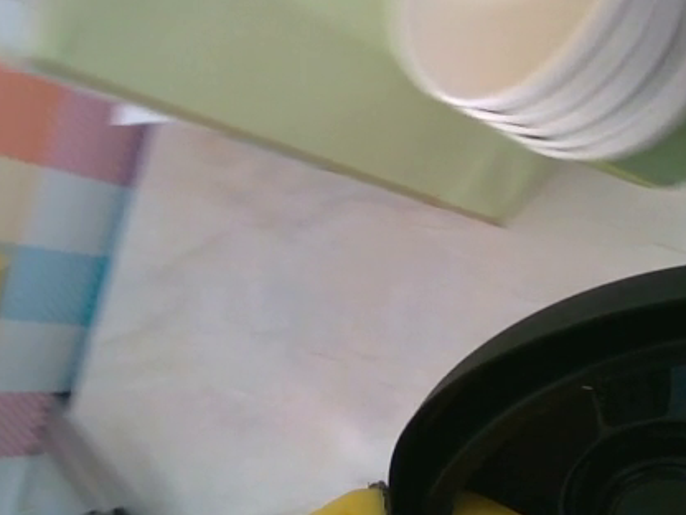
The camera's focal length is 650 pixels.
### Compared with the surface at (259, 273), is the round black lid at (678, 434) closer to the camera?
Yes.

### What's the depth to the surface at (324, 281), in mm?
About 487 mm.

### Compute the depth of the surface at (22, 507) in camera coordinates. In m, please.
About 0.803 m.

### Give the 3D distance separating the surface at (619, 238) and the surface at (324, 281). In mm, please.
About 225 mm.

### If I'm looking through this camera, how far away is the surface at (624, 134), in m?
About 0.221 m.

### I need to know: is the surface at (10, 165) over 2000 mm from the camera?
No.

